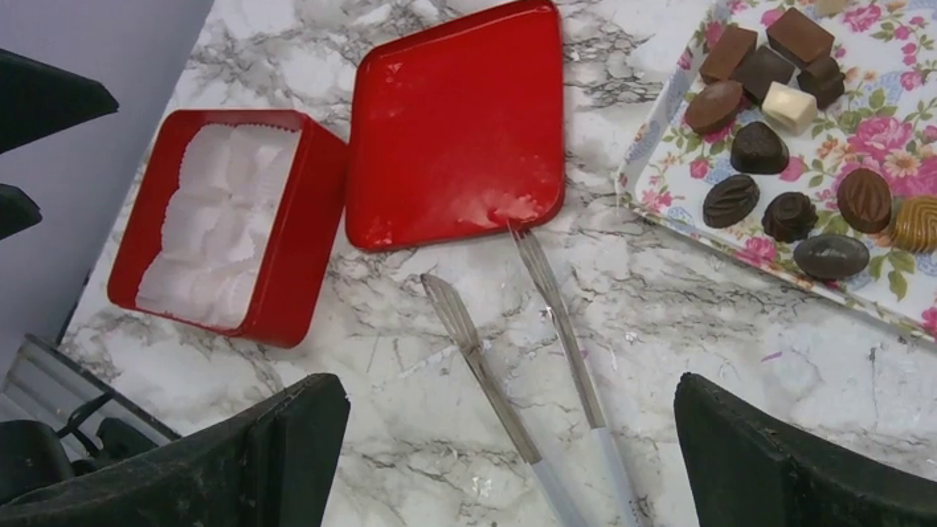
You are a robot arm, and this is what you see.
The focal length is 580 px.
Of the red box @ [228, 219] and the chocolate @ [758, 148], the one farther from the camera is the red box.
The span of the chocolate @ [758, 148] from edge to edge is 3.0 cm.
